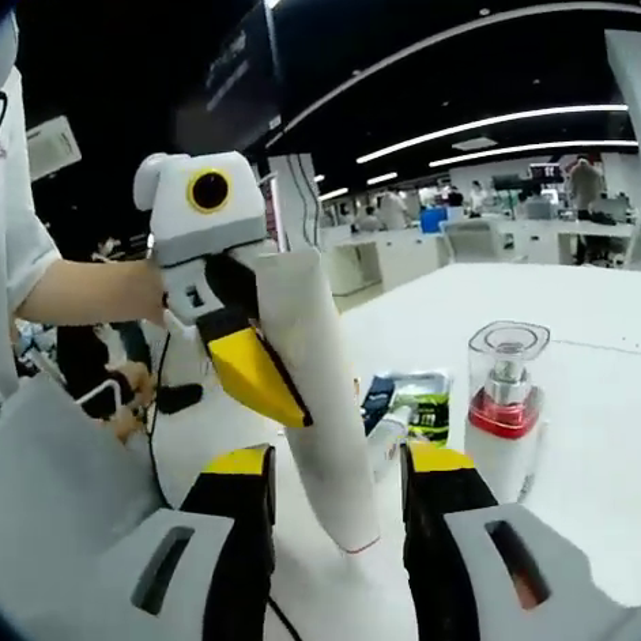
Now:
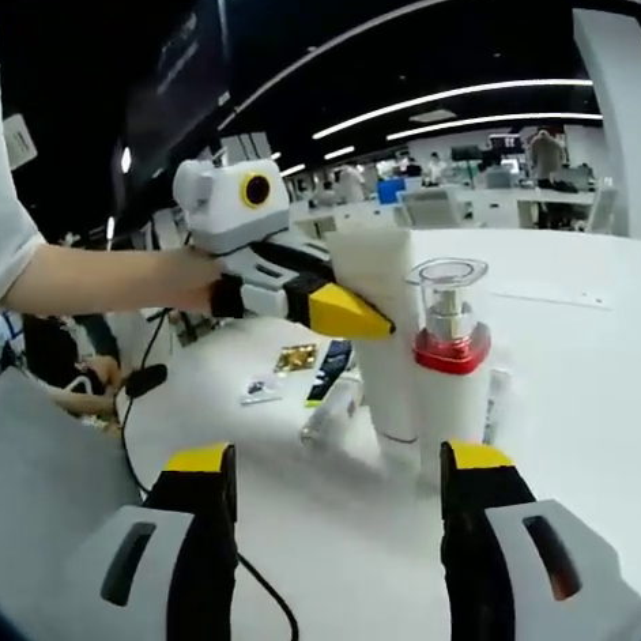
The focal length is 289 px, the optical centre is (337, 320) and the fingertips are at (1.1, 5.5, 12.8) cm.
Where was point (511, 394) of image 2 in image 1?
[546, 442]
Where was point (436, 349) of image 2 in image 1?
[491, 413]
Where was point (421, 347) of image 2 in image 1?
[477, 410]
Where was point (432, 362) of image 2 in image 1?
[486, 426]
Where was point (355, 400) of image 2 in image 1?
[396, 446]
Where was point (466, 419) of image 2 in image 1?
[510, 478]
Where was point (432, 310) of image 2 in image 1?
[491, 376]
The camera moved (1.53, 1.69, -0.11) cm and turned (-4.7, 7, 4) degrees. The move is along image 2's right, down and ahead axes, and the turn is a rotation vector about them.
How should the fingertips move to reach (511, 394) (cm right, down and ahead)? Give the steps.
Match in image 1: (546, 442)
Lens distortion: too large to triangulate
Depth by eye: about 25.2 cm
Right of the camera: about 17.9 cm
Down from the camera: about 7.7 cm
From the fingertips = (right, down, depth) - fingertips = (17.9, 7.7, 25.2) - (1.1, 5.5, 12.8) = (16.8, 2.2, 12.4) cm
If I closed now, would that point be between the fingertips? no
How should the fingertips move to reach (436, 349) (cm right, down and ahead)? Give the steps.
Match in image 1: (491, 413)
Lens distortion: too large to triangulate
Depth by eye: about 14.1 cm
Right of the camera: about 5.0 cm
Down from the camera: about 1.5 cm
From the fingertips = (right, down, depth) - fingertips = (5.0, 1.5, 14.1) - (1.1, 5.5, 12.8) = (3.9, -4.0, 1.3) cm
If I closed now, would that point be between the fingertips? no
